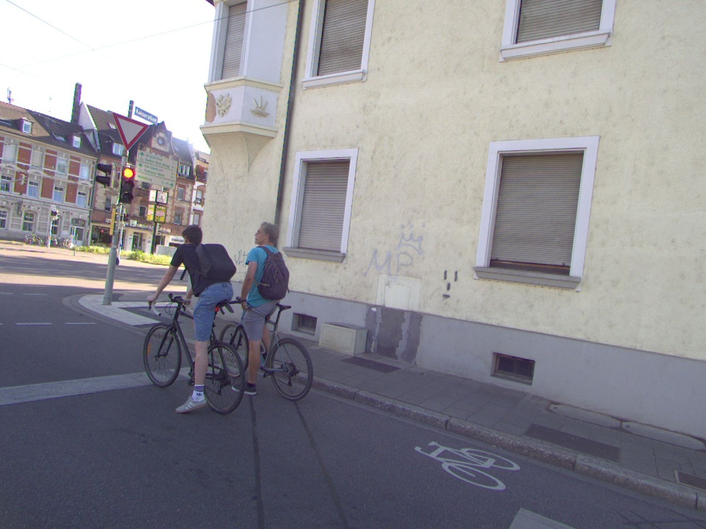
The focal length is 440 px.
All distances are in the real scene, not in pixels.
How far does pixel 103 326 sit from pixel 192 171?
65093 millimetres

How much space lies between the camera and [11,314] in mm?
8101

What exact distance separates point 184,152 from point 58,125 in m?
16.9

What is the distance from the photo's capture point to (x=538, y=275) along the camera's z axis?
612 centimetres

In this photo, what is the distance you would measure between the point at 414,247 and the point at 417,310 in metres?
1.01

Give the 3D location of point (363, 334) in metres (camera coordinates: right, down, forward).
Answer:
(0.19, 1.17, 7.50)

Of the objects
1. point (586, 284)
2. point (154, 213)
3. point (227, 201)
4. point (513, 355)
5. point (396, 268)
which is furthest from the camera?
point (154, 213)

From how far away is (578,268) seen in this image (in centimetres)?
596

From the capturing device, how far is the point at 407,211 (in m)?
7.51

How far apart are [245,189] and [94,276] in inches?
453

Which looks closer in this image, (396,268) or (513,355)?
(513,355)

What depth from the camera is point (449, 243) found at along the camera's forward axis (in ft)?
23.1

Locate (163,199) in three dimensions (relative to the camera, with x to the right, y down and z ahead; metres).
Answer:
(-14.54, -4.79, 34.36)

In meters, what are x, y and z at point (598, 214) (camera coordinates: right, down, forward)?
(3.40, -0.66, 5.89)

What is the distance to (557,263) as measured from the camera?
20.6 feet

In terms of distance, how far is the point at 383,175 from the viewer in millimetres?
7836

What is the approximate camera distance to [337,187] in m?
8.62

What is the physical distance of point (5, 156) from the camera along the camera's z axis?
161 ft

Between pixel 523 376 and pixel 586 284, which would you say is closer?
pixel 586 284

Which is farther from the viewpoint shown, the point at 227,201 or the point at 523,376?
the point at 227,201

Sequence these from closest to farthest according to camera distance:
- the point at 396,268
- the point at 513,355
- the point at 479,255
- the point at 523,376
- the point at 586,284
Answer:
the point at 586,284
the point at 513,355
the point at 479,255
the point at 396,268
the point at 523,376

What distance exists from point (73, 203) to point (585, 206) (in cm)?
6137

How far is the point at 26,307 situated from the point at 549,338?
9756 mm
